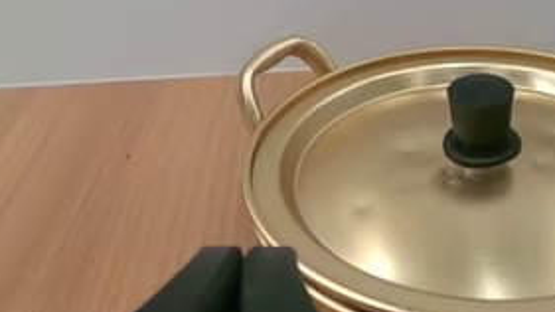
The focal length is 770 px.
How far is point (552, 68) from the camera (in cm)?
33.1
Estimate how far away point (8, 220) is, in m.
0.39
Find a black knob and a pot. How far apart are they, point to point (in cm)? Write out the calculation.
Black knob: pixel (480, 139), depth ≈ 26.5 cm
Pot: pixel (516, 228), depth ≈ 24.1 cm
Difference in the image plane ≈ 2.7 cm
Depth difference = 26.5 - 24.1 = 2.4 cm
Distance = √(difference in the image plane² + depth difference²) = √(2.7² + 2.4²) = 3.6 cm
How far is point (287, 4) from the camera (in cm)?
48.9
